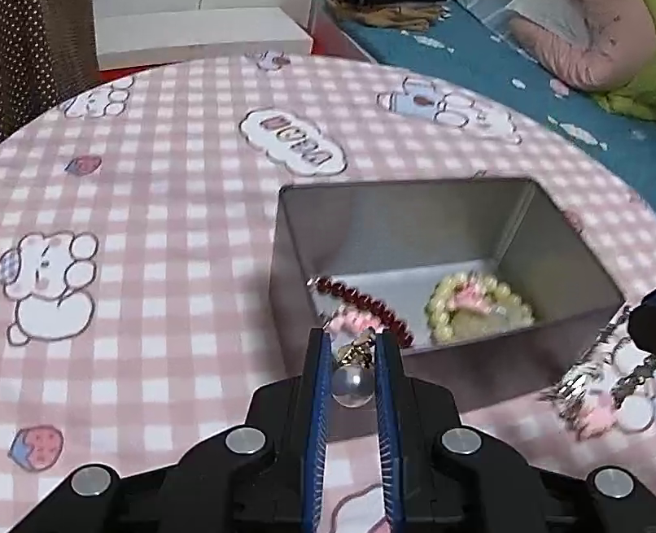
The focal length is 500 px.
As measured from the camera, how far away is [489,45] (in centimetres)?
139.0

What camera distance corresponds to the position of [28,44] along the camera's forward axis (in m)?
0.60

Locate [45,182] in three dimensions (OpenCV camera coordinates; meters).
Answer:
(-0.189, -0.052, 0.294)

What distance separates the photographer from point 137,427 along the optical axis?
0.20 meters

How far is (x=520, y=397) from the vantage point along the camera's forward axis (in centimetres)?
23.8

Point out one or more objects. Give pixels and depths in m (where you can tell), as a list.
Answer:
- pale yellow-green bead bracelet (480, 306)
- pearl earring (352, 386): 0.122 m
- dark red bead bracelet (374, 302)
- silver metal tin (561, 255): 0.242 m
- table (156, 200): 0.299 m
- blue sheet (635, 150): 1.103 m

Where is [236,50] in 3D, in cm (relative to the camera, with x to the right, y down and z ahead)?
(-24.8, -56.6, 122.1)

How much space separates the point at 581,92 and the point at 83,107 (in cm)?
139.1

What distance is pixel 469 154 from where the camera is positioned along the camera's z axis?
15.40 inches

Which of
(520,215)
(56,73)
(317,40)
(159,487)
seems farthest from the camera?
(317,40)

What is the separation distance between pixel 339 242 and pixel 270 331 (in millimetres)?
57

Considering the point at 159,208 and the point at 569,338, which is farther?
the point at 159,208

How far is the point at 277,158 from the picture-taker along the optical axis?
34.8 cm

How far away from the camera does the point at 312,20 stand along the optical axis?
149.8cm

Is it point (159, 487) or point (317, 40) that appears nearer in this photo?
point (159, 487)

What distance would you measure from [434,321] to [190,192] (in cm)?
16.9

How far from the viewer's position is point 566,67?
4.181 ft

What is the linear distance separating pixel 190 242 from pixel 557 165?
0.32 m
